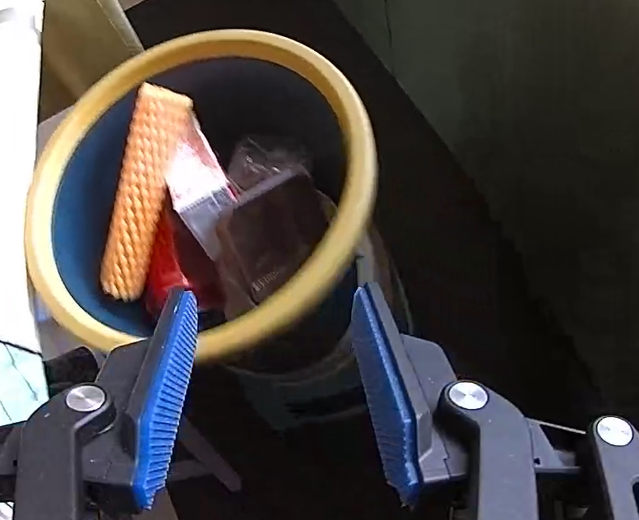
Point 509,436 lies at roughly 7 cm from the camera.
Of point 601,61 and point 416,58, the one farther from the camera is point 416,58.
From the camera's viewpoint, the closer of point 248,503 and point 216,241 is point 216,241.
